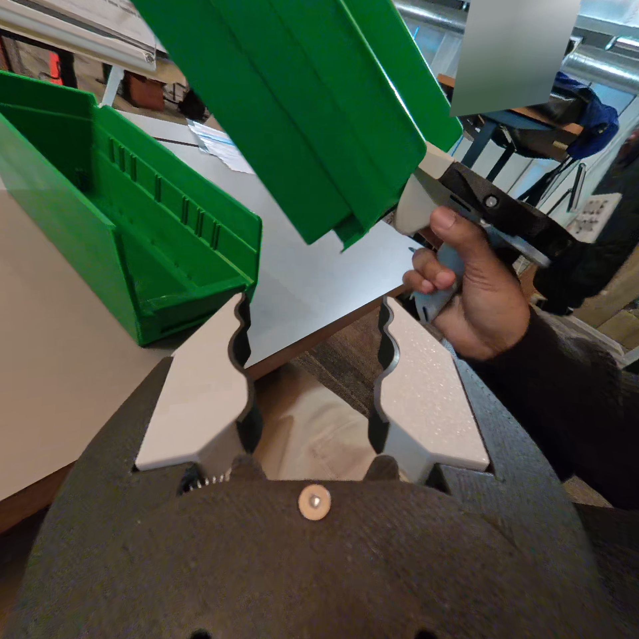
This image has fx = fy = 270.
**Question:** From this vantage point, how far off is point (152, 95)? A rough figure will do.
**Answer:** Point (152, 95) sits about 348 cm away.

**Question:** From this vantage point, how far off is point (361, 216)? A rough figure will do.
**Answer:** Point (361, 216) sits about 17 cm away.

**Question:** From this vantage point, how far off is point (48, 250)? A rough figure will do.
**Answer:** Point (48, 250) sits about 24 cm away.

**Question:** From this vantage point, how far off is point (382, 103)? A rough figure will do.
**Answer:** Point (382, 103) sits about 12 cm away.

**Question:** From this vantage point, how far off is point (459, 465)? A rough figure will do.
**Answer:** Point (459, 465) sits about 6 cm away.

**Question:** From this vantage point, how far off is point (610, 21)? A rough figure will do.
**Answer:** Point (610, 21) sits about 315 cm away.

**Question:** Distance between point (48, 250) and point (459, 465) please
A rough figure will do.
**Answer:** 35 cm or so.

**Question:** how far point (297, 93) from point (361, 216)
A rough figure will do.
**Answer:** Estimated: 7 cm.

